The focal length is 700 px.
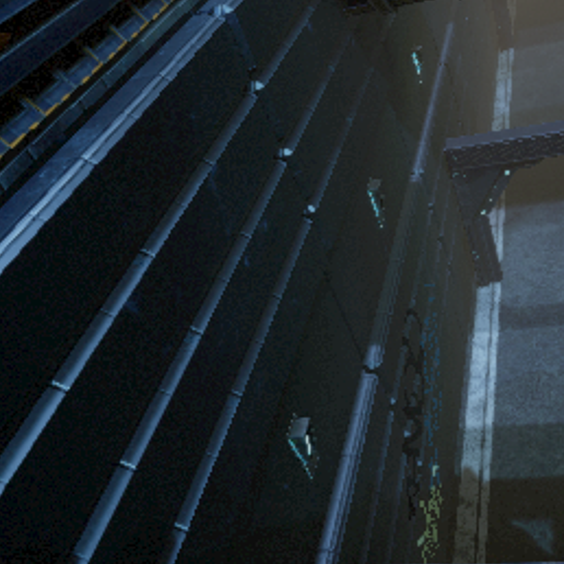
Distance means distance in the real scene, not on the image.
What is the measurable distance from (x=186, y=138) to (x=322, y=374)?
164 inches

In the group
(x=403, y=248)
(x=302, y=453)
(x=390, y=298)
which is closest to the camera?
(x=302, y=453)

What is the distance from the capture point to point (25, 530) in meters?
4.97

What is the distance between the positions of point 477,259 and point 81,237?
16.1m

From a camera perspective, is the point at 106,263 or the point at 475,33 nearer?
the point at 106,263

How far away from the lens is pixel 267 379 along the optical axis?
806 cm

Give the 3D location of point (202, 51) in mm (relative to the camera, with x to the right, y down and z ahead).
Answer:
(-756, -2398, 7576)

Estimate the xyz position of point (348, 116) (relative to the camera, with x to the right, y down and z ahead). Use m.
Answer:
(1.17, -2.77, 11.69)

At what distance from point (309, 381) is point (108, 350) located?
415 centimetres

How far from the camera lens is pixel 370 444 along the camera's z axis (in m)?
10.8

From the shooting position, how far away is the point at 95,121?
21.3 ft

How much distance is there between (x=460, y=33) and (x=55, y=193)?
20227 mm

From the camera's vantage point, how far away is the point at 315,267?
31.5ft

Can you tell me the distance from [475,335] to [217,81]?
1364 centimetres

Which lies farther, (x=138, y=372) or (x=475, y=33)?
(x=475, y=33)

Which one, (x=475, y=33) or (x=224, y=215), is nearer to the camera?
(x=224, y=215)

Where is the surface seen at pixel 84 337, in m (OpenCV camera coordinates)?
(-1.41, 0.41, 5.74)

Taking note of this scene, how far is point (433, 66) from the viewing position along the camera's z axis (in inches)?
756

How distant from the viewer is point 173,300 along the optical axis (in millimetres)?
6658

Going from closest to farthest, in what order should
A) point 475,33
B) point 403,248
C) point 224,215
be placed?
point 224,215 < point 403,248 < point 475,33

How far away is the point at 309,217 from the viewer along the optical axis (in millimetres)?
9891

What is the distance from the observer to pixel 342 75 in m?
11.4

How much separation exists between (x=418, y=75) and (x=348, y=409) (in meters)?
10.1
